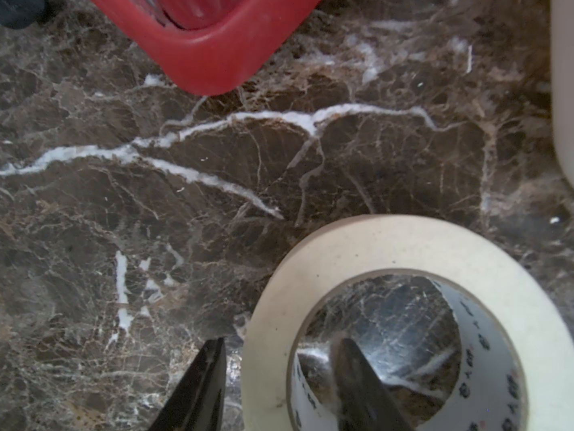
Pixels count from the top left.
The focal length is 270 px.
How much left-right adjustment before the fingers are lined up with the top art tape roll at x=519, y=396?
right 8.0 cm
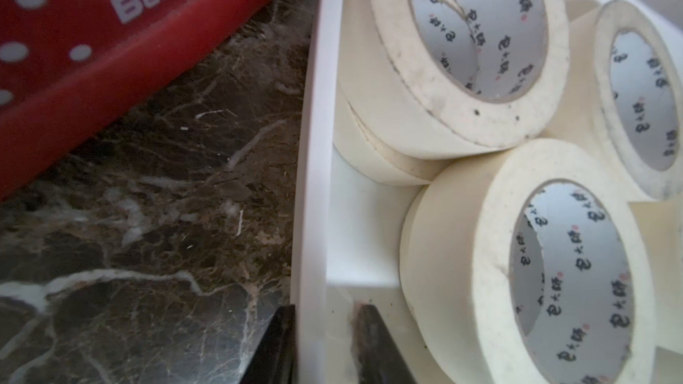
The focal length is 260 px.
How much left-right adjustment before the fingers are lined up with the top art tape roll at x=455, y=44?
right 8.4 cm
